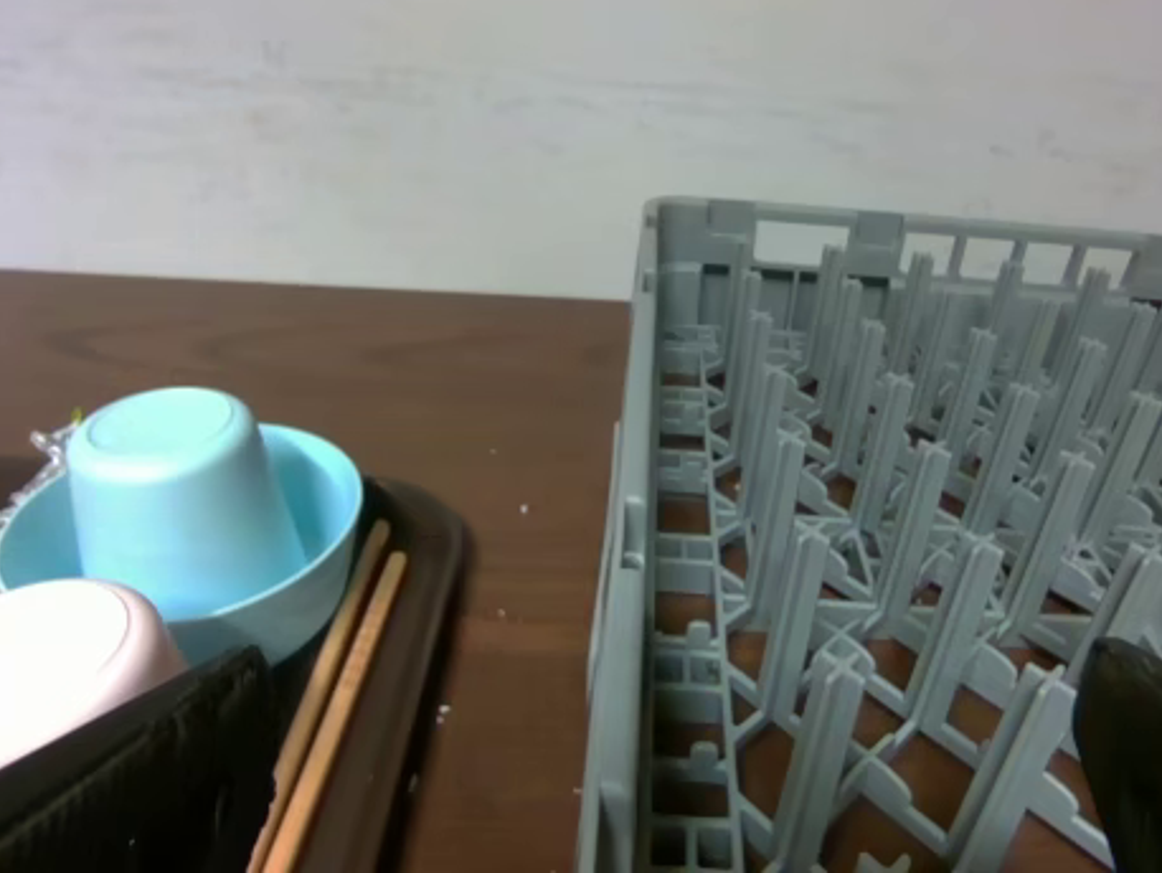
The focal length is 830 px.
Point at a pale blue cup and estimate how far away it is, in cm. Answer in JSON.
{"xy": [189, 534], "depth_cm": 26.2}
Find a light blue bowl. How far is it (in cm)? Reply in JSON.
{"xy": [272, 620], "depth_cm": 27.1}
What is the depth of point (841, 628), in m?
0.325
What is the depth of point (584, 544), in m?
0.377
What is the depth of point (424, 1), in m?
0.512
